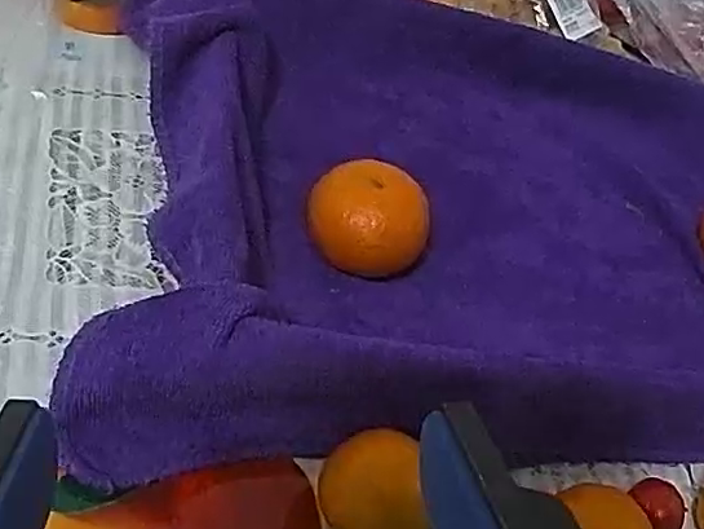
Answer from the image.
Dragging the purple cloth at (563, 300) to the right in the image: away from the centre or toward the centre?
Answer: away from the centre
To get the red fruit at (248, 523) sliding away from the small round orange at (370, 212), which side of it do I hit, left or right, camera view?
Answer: right
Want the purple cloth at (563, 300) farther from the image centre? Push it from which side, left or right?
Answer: left
